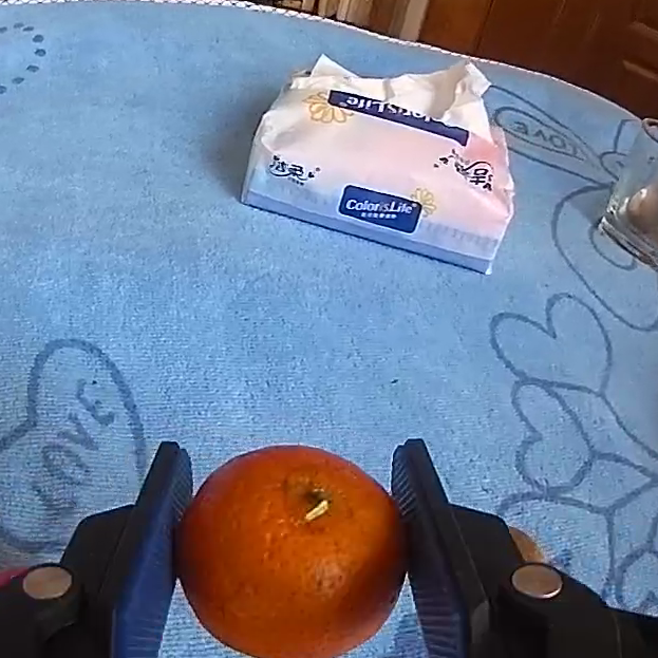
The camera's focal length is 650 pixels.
Relative to the spoon at 646,208, how far left/right, up/down and forward/back is the tissue pack at 389,160, using the camera's directions?
[A] left 6.8 in, up 0.4 in and back 2.5 in
[B] right 6.8 in, up 0.4 in and back 2.5 in
-> [A] left 6.8 in, up 0.4 in and back 2.5 in
Is the width of the tissue pack too great for fingers that open to 10 in?
[A] No
[B] Yes
-> [A] No
